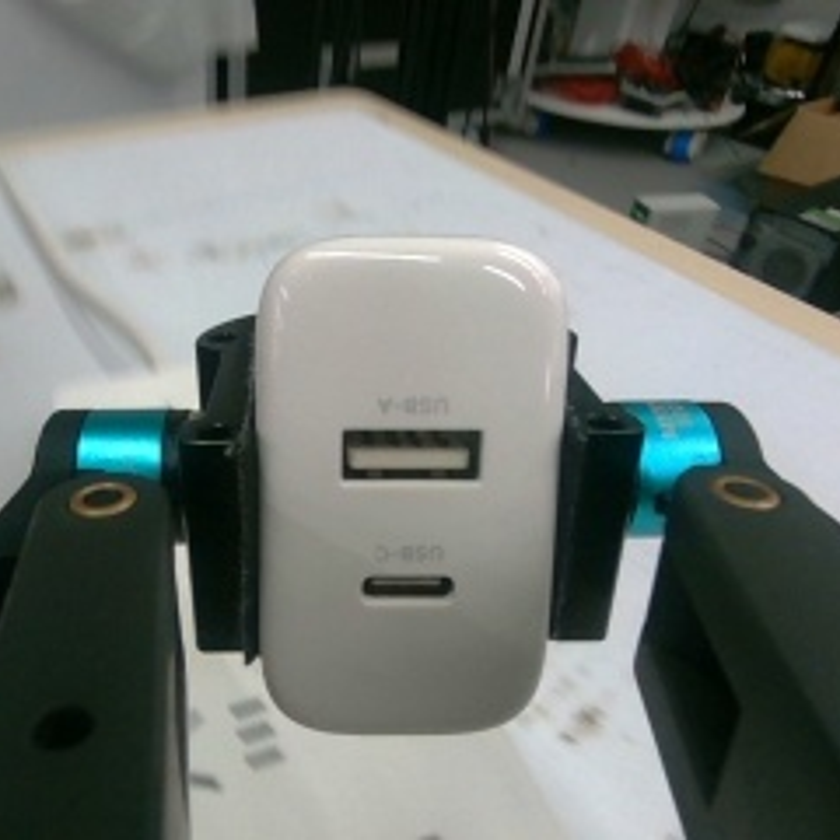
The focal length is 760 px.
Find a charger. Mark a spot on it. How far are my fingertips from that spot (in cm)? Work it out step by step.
Where the fingertips would meet: at (377, 463), depth ≈ 11.2 cm
Charger: at (414, 344), depth ≈ 8.4 cm
Ahead = object depth - fingertip depth = 8.4 - 11.2 = -2.8 cm
Right of the fingertips ≈ 0.2 cm
Down from the fingertips ≈ -1.5 cm
Straight-line distance = √(ahead² + right² + down²) = √((-2.8)² + 0.2² + (-1.5)²) = 3.2 cm
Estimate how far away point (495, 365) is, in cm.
8.4
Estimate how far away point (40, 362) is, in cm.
33.1
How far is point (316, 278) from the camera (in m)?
0.083
